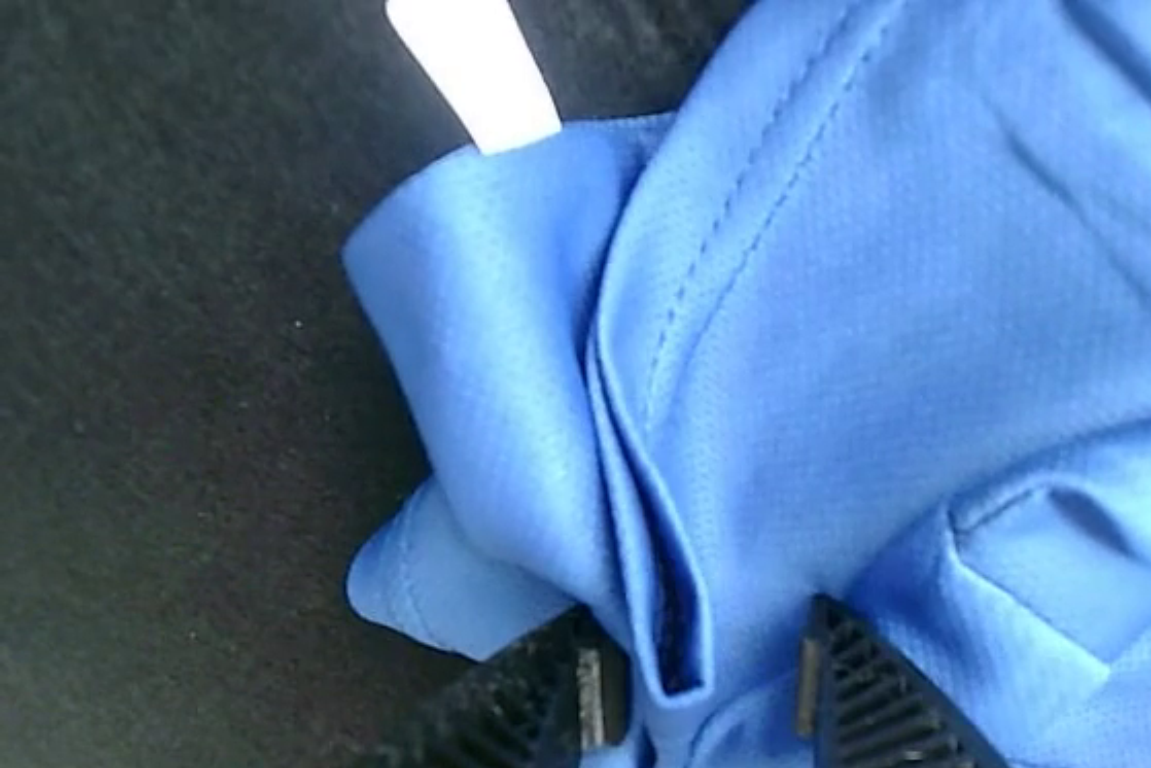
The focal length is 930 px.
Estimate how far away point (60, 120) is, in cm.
14.1
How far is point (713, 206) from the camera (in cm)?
12.4
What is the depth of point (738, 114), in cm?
12.2
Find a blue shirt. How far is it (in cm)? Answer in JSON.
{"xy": [968, 307], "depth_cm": 12.3}
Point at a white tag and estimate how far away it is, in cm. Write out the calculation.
Location: (474, 73)
Edges: (435, 83), (526, 41)
Apparent span = sqrt((526 - 435)^2 + (83 - 41)^2) = 100 px
Actual span: about 1.5 cm
Distance from the camera = focal length * actual span / apparent span = 930 * 1.5 / 100 = 13.9 cm
